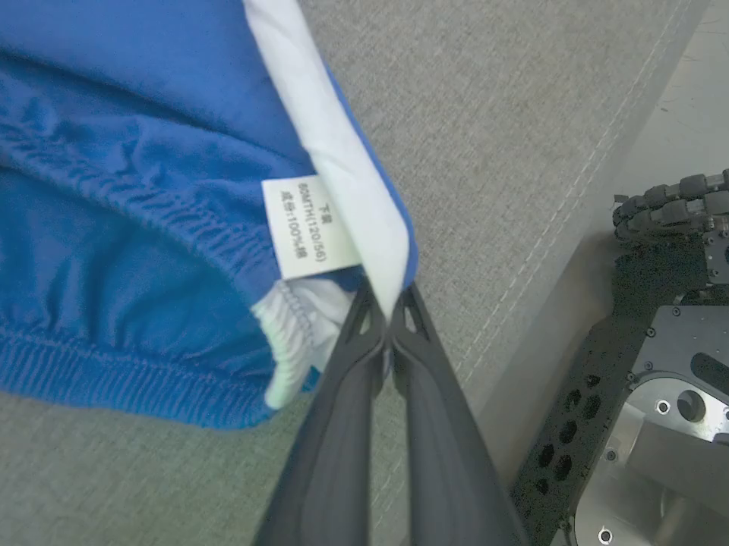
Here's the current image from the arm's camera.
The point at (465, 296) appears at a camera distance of five inches.
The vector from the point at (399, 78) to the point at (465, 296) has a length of three inches.
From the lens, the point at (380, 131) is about five inches away.
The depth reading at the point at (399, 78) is five inches.
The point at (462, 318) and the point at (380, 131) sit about three inches from each other.
